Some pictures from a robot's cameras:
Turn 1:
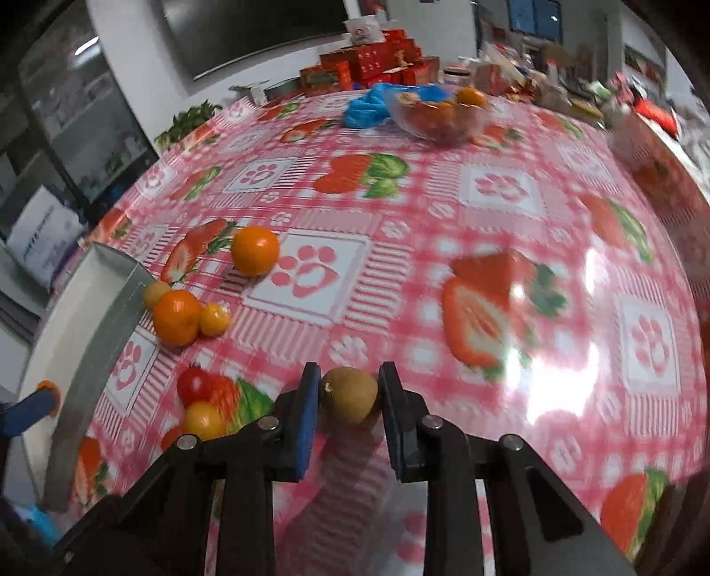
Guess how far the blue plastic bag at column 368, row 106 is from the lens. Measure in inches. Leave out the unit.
11.4
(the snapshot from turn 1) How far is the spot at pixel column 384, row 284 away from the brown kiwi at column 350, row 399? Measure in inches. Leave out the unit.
3.2
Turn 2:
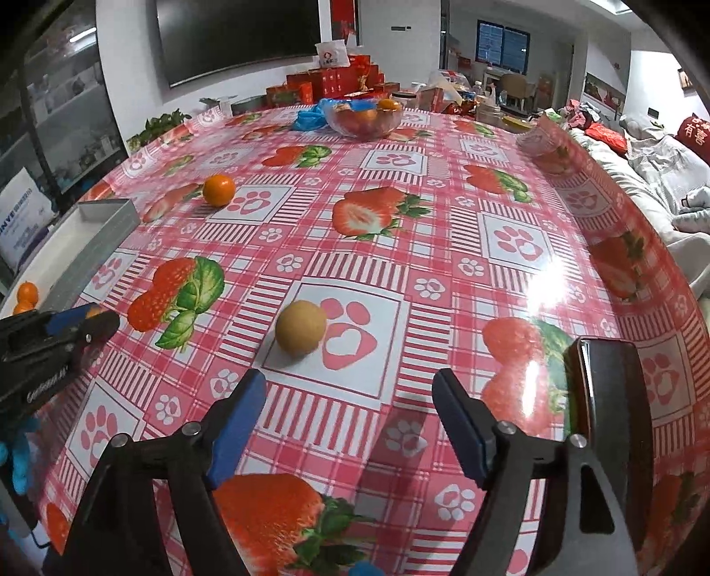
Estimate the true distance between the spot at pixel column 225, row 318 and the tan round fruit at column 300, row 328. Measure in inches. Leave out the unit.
2.6
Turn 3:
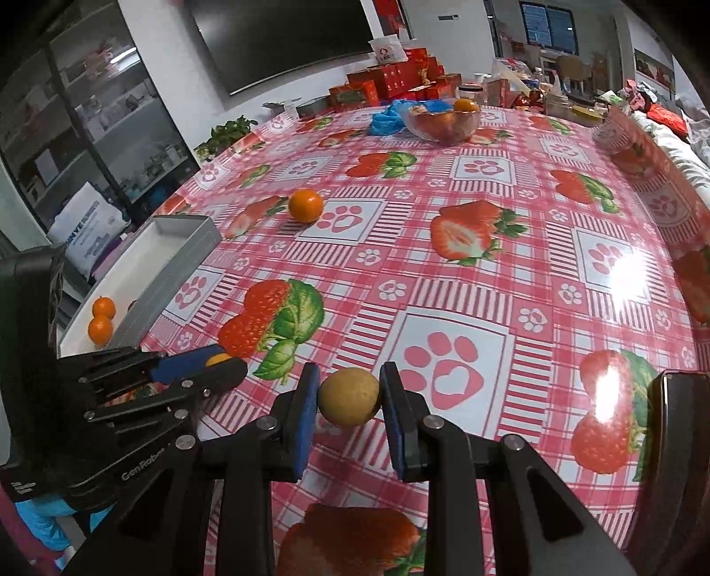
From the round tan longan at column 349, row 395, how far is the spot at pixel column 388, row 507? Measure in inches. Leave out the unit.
2.6
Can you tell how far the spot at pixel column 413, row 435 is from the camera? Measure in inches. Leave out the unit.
2.9
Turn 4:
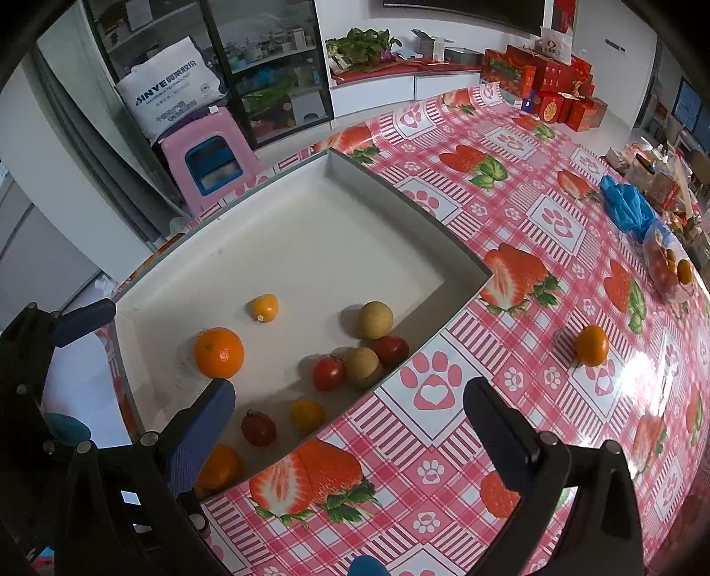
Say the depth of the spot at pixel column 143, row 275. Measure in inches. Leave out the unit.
8.4
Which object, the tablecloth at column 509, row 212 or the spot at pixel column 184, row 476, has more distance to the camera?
tablecloth at column 509, row 212
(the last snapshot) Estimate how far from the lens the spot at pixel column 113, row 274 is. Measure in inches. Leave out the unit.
37.6
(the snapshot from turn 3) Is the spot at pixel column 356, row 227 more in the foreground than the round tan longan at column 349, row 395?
No.
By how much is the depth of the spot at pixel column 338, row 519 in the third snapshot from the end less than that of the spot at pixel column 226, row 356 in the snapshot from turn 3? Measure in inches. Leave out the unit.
3.3
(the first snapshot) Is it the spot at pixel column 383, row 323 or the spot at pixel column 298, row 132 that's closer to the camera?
spot at pixel column 383, row 323
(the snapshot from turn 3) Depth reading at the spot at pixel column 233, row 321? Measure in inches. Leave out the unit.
8.2
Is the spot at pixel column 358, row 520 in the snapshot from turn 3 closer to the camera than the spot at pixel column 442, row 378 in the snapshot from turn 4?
Yes.
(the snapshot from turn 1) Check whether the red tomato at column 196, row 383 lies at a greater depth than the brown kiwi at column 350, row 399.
Yes.
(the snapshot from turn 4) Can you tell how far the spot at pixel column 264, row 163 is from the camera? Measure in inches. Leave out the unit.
47.2
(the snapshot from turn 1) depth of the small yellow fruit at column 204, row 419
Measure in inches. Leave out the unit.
4.5
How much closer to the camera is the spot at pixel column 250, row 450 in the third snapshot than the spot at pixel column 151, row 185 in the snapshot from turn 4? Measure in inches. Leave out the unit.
27.2
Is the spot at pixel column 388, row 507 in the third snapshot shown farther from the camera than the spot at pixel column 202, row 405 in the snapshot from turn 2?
No.
